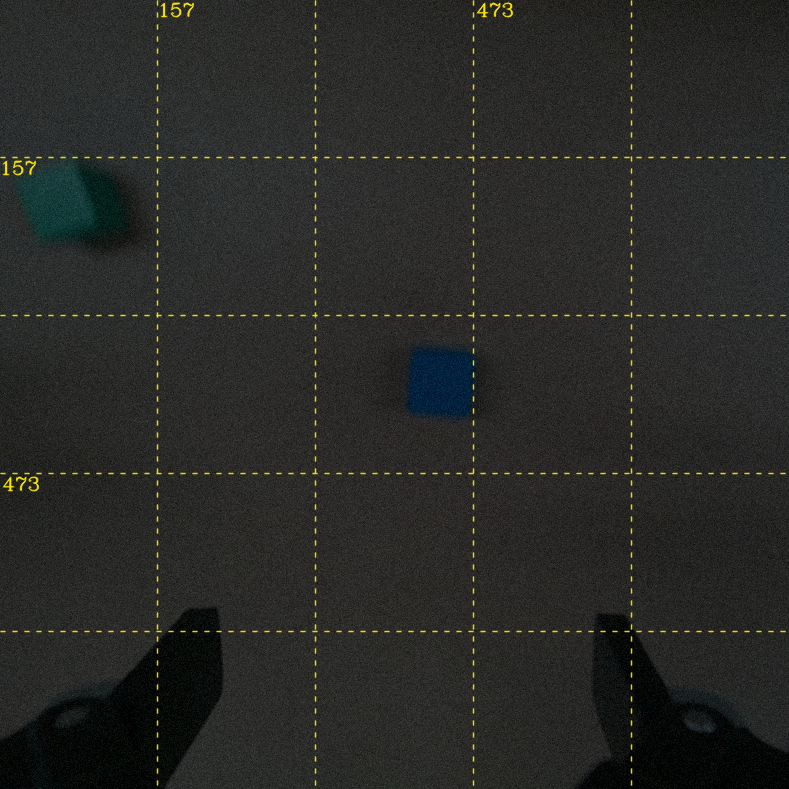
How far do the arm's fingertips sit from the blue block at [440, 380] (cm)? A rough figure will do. 34 cm.
